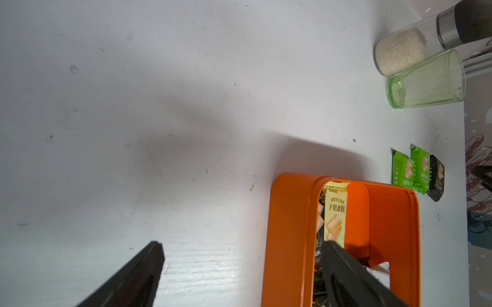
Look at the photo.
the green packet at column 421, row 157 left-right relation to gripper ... right
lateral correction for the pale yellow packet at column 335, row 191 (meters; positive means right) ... +0.112
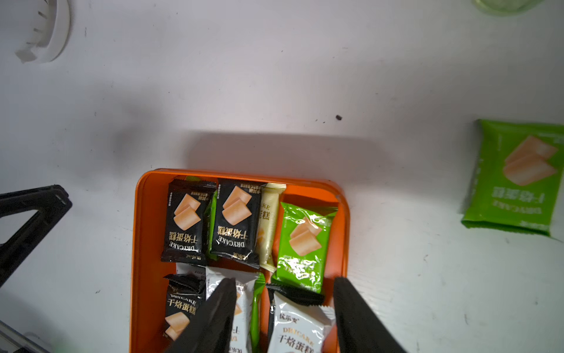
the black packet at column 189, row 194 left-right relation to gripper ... left
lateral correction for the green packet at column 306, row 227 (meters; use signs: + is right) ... +0.021
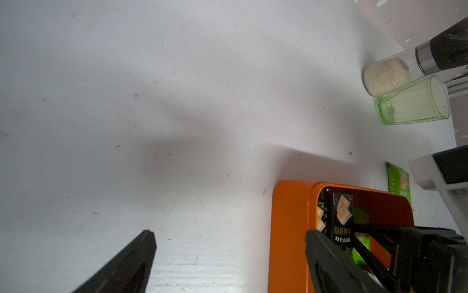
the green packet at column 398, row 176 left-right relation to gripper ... right
